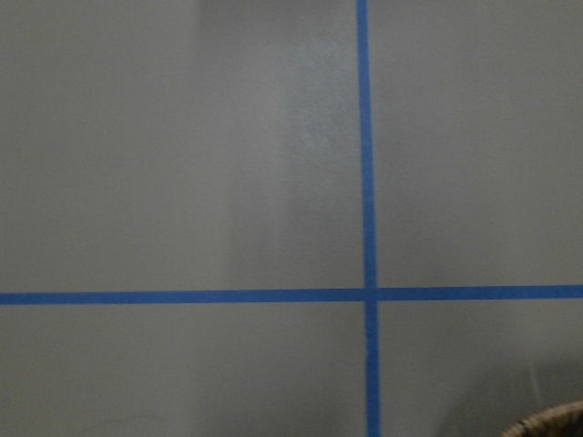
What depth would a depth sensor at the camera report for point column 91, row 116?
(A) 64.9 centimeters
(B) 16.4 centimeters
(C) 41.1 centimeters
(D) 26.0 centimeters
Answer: (C) 41.1 centimeters
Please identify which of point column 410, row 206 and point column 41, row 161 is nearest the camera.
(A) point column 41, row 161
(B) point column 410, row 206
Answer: (B) point column 410, row 206
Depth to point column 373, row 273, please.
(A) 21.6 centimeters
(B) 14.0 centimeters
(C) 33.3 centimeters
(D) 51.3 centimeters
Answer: (C) 33.3 centimeters
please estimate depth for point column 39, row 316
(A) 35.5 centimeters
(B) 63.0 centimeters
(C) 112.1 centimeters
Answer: (A) 35.5 centimeters
